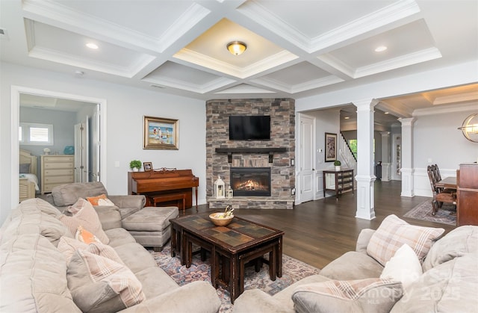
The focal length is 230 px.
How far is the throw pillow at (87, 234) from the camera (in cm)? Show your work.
Edges: (77, 228), (101, 243)
True size ≈ 21.8 cm
Size in pixels = sqrt((101 - 77)^2 + (243 - 228)^2) = 28 px
Distance = focal length * true size / size in pixels = 230 * 21.8 / 28 = 179.1 cm
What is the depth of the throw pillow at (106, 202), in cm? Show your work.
Edges: (97, 204), (114, 204)
True size ≈ 24.2 cm
Size in pixels = 114 - 97 = 17 px
Distance = focal length * true size / size in pixels = 230 * 24.2 / 17 = 327.4 cm
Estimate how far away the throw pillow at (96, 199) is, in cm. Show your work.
Edges: (86, 200), (106, 196)
True size ≈ 28.4 cm
Size in pixels = sqrt((106 - 86)^2 + (200 - 196)^2) = 20 px
Distance = focal length * true size / size in pixels = 230 * 28.4 / 20 = 326.6 cm
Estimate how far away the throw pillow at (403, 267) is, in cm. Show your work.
Edges: (409, 246), (381, 278)
True size ≈ 24.0 cm
Size in pixels = sqrt((409 - 381)^2 + (278 - 246)^2) = 43 px
Distance = focal length * true size / size in pixels = 230 * 24.0 / 43 = 128.4 cm
